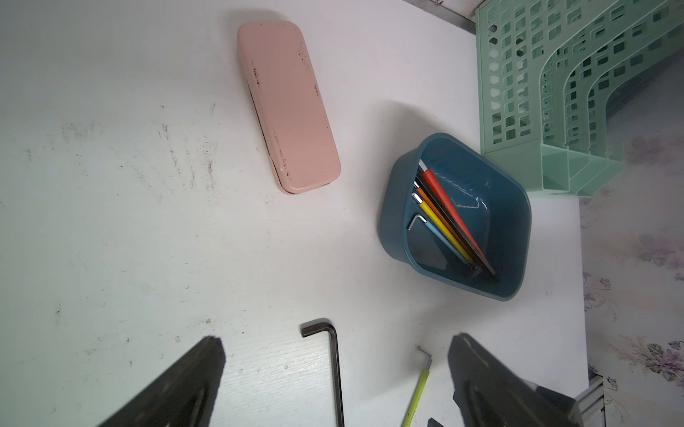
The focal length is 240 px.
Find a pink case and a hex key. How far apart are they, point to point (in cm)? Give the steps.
Pink case: pixel (271, 48), depth ≈ 24.2 cm
Hex key: pixel (321, 326), depth ≈ 27.8 cm
Difference in the image plane ≈ 28.4 cm
Depth difference = 27.8 - 24.2 = 3.6 cm
Total distance = √(difference in the image plane² + depth difference²) = √(28.4² + 3.6²) = 28.6 cm
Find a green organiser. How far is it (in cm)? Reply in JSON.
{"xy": [533, 120], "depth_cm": 36.2}
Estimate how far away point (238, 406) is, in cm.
24.4
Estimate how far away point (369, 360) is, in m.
0.31
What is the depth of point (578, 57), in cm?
37.0
